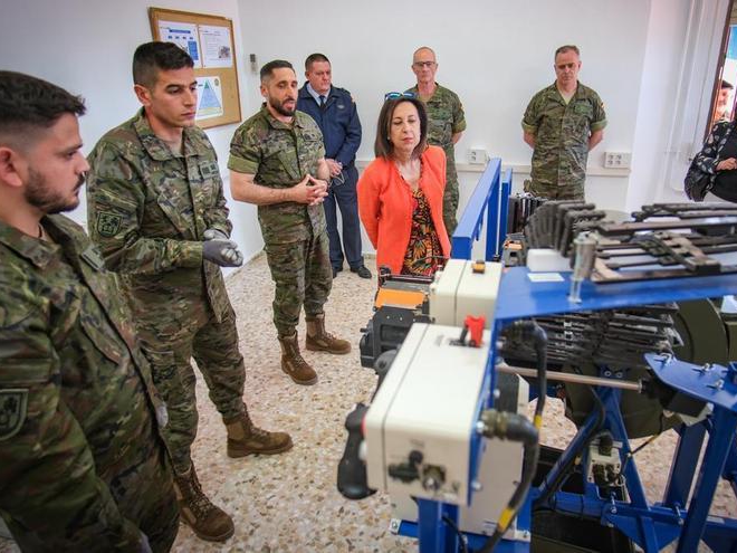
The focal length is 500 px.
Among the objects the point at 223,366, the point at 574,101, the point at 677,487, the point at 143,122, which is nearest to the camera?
the point at 677,487

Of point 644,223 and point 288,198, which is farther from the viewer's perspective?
point 288,198

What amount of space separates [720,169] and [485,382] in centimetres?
321

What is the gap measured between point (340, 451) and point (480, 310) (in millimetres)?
1466

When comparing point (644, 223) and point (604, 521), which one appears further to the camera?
point (604, 521)

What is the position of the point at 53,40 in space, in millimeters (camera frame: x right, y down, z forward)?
(-1506, -1129, 2506)

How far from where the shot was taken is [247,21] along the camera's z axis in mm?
4137

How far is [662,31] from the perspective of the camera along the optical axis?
11.8 feet

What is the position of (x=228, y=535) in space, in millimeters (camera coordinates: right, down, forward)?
(-496, 924, 1831)

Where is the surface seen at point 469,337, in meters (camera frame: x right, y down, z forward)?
(0.18, 0.11, 0.89)

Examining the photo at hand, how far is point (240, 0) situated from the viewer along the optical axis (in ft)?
13.4

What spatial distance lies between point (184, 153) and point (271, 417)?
1.31 m

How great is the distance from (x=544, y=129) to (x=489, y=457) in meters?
3.22

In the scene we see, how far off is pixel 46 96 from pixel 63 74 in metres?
1.90

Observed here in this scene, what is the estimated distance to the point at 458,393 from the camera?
774 mm

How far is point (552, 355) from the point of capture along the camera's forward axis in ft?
4.19

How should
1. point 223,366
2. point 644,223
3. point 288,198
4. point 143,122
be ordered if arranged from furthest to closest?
point 288,198 > point 223,366 > point 143,122 > point 644,223

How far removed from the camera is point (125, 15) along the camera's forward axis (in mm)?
2945

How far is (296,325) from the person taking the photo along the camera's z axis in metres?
2.97

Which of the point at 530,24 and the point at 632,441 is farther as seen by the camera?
the point at 530,24

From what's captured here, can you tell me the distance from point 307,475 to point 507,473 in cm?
127

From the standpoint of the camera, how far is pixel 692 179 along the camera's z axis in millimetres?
3259

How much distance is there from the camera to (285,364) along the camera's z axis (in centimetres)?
275
